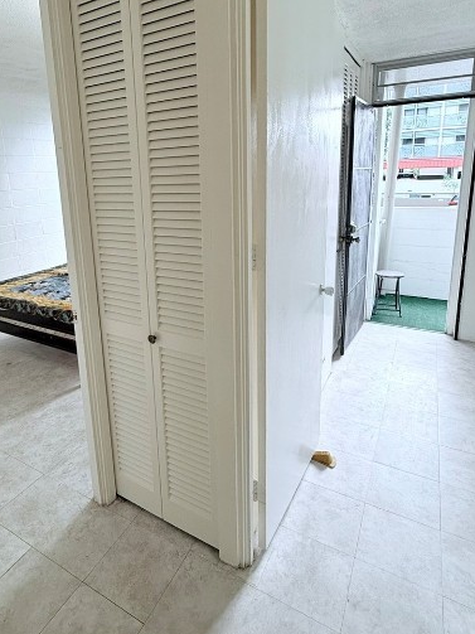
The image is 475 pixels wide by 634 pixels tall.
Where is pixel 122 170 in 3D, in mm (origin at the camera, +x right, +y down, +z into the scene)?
(-421, -540, 1291)

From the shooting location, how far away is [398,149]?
4.17 meters

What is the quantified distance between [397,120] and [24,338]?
4.31 metres

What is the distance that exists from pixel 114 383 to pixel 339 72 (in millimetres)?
2161

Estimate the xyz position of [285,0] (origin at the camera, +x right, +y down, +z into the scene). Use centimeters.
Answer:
(15, -101, 110)

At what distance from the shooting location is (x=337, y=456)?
2.22 metres

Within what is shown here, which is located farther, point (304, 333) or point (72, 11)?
point (304, 333)

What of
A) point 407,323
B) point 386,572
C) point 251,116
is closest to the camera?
point 251,116

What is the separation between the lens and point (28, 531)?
67.8 inches

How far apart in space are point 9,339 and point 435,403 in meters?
3.52

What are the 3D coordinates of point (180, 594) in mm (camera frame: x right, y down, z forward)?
(-218, 962, 1516)

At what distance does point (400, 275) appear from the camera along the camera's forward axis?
4234 millimetres

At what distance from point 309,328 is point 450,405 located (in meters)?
1.40

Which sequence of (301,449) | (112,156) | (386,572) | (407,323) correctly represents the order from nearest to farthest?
(112,156)
(386,572)
(301,449)
(407,323)

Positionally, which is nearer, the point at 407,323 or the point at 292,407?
the point at 292,407

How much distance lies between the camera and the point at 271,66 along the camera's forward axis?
106cm

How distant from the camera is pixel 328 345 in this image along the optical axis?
2.81m

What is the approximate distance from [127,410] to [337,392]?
62.6 inches

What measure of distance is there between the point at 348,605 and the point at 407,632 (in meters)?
0.18

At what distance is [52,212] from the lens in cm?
450

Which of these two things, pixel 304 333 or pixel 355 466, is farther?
pixel 355 466

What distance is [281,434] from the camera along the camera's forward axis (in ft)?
5.39

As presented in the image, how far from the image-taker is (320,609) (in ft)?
4.96
